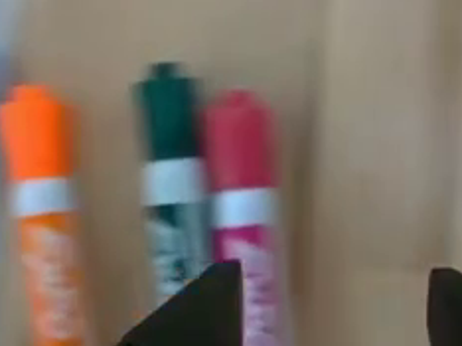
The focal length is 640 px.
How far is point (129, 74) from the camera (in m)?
0.20
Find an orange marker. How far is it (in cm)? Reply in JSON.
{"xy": [34, 119], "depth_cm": 18.6}
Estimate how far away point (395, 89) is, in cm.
19.2
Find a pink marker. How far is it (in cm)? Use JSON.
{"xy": [235, 119], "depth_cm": 18.0}
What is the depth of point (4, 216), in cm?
20.0
